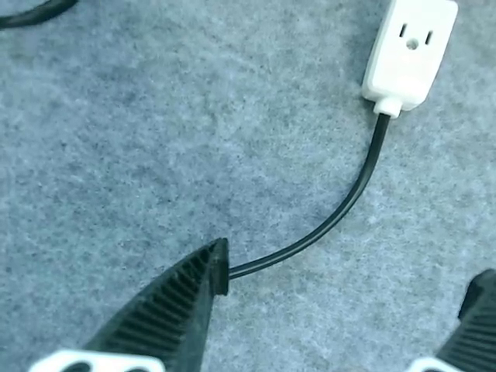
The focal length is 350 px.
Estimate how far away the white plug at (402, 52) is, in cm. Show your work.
Actual size ≈ 2.9 cm
Opposite edges: (375, 43), (439, 65)
Size in pixels = √((439 − 375)² + (65 − 43)²) = 68 px
Distance from the camera = focal length × actual size / size in pixels = 350 × 2.9 / 68 = 14.9 cm
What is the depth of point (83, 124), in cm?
15.8
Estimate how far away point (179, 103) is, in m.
0.164
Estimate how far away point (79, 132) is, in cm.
15.8
